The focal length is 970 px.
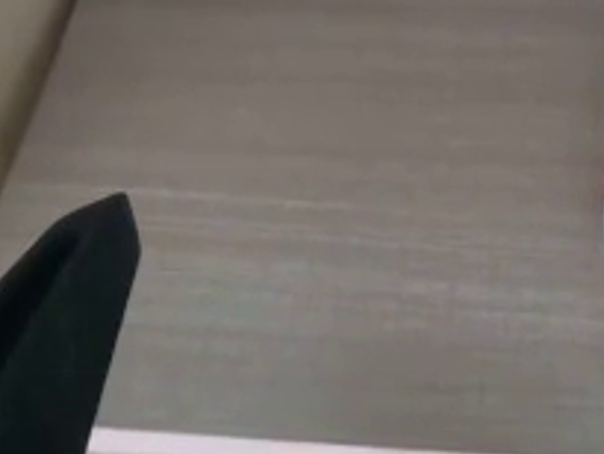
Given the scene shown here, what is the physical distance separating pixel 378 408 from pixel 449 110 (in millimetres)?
178

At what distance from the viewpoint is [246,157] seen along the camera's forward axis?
0.514 meters

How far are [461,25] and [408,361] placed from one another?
0.218 m

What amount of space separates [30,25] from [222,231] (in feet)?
0.575

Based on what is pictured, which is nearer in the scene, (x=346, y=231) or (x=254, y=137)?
(x=346, y=231)

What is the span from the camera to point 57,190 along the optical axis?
51.2 cm

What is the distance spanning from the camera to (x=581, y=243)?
466 mm

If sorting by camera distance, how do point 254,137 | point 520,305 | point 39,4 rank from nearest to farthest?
point 520,305 < point 254,137 < point 39,4

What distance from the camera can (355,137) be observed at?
1.695 feet

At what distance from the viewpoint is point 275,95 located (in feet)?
1.766

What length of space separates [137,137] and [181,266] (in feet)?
0.287

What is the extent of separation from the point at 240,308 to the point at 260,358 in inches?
1.12

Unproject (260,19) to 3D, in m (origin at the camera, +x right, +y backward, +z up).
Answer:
(-0.024, -0.574, 0.118)

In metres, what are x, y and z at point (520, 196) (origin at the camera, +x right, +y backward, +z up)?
(0.108, -0.485, 0.015)

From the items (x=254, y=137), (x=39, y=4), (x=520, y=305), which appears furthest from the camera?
(x=39, y=4)

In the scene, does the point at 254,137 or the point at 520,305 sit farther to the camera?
the point at 254,137

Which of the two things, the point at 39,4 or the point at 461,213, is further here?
the point at 39,4

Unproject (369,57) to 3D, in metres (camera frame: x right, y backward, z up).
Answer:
(0.037, -0.550, 0.093)

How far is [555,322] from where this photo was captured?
0.441m

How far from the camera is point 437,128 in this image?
516 millimetres

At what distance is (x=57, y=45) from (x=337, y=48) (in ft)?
0.539

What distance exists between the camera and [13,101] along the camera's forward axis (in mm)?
555

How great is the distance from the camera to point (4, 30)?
53.9 centimetres
